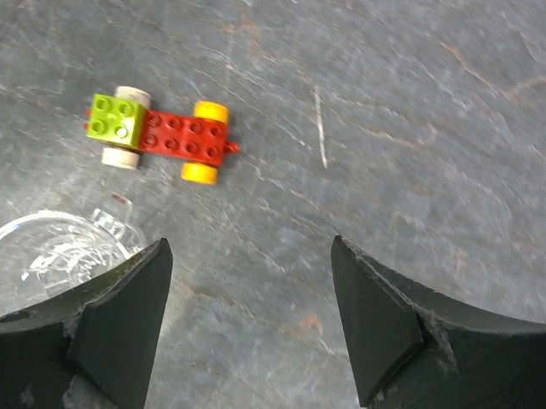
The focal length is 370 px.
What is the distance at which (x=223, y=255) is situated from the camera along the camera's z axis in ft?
1.015

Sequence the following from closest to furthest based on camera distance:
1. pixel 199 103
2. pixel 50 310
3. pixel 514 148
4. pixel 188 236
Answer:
pixel 50 310 → pixel 199 103 → pixel 188 236 → pixel 514 148

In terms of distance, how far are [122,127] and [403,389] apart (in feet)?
0.776

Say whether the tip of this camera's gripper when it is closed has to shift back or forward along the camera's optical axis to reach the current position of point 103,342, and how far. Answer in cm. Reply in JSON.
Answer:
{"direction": "back", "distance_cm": 6.9}

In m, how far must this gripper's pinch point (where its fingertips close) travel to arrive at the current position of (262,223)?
0.164

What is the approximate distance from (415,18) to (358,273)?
0.299 metres

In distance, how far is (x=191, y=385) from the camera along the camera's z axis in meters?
0.307

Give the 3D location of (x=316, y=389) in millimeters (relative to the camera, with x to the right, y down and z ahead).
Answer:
(38, 160, 318)

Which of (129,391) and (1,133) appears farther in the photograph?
(1,133)

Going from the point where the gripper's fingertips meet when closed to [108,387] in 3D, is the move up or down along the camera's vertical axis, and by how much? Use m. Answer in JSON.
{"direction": "down", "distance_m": 0.025}

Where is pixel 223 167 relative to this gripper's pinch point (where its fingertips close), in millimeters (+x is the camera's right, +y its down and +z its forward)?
(-33, -48, 160)

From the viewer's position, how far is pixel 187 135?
27.8 centimetres

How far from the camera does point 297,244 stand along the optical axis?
31.6 centimetres

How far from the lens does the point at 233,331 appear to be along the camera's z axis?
0.310m

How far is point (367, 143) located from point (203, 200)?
14.9cm

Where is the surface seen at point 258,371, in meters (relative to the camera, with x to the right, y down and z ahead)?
(-0.012, 0.143, 0.313)

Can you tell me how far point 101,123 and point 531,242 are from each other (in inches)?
14.62

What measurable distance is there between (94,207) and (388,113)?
0.262 meters

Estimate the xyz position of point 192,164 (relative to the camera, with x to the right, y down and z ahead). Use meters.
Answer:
(-0.062, -0.031, 0.282)

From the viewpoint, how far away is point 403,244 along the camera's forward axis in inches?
12.81

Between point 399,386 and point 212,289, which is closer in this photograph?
point 399,386

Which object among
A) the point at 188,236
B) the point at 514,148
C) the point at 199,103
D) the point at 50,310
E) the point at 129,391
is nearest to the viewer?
the point at 50,310

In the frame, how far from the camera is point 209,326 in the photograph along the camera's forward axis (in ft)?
1.012

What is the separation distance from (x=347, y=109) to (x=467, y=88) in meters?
0.109

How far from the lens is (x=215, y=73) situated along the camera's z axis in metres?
0.309

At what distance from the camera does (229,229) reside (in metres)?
0.310
